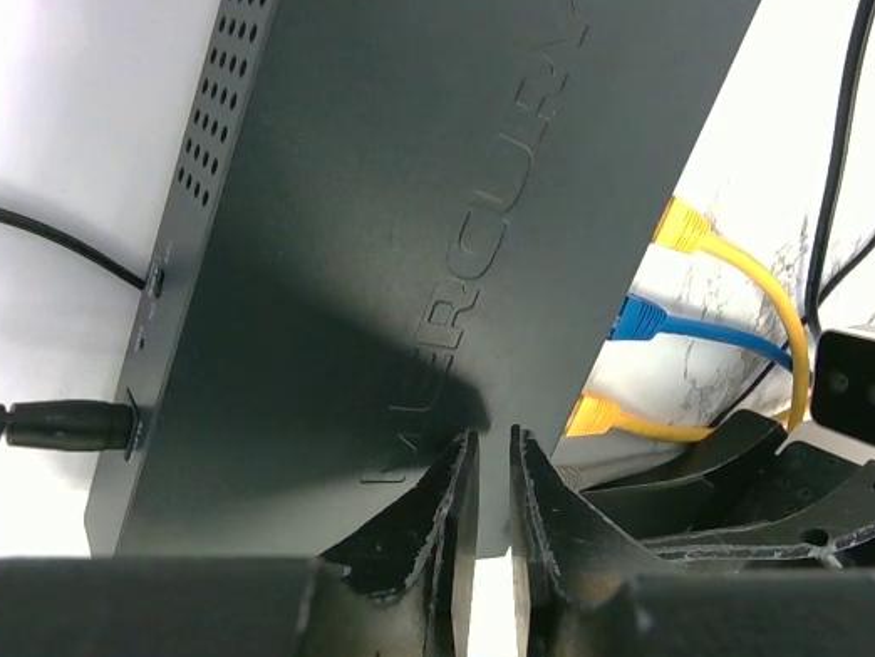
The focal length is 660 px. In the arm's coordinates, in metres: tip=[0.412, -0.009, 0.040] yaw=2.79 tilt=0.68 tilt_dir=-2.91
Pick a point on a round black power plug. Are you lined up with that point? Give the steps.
Round black power plug: pixel (42, 424)
Going straight down, the gripper lands at: (478, 434)
Gap right in the picture ≈ -0.079 m
Gap up in the picture ≈ 0.029 m
Picture right, in the arm's axes = (cos(yaw), sin(yaw)) = (cos(2.79), sin(2.79)) = (-0.939, 0.344)
Picture up, in the arm's axes = (-sin(yaw), cos(yaw)) = (-0.344, -0.939)
Move = gap right * picture right + gap up * picture up = -0.079 * (-0.939, 0.344) + 0.029 * (-0.344, -0.939) = (0.064, -0.054) m
Target = tip + move = (0.412, -0.009) + (0.064, -0.054) = (0.476, -0.063) m
Length of the move = sqrt(0.064^2 + (-0.054)^2) = 0.084 m
Lined up (within 0.02 m)? 0.084 >= 0.02, so no
